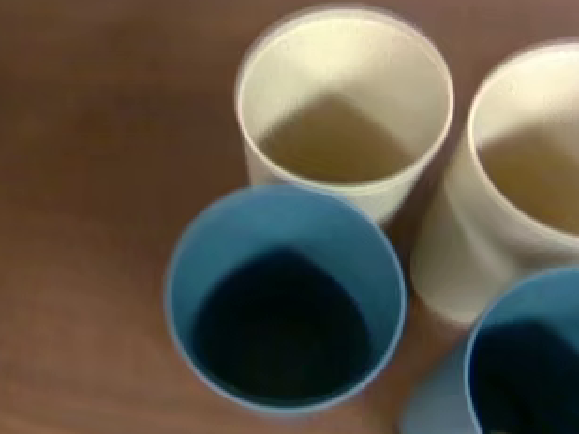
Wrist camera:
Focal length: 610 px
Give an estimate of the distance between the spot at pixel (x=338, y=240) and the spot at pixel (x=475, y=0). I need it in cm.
About 31.1 cm, straight-line.

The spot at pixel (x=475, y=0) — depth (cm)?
The camera is 50.5 cm from the spot at pixel (x=475, y=0).

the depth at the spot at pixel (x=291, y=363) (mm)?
Estimated at 387 mm.

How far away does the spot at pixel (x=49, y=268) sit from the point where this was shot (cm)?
Somewhere near 41.1 cm.

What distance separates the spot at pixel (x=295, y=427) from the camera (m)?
Its depth is about 0.373 m.

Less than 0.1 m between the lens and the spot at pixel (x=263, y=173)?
Nope

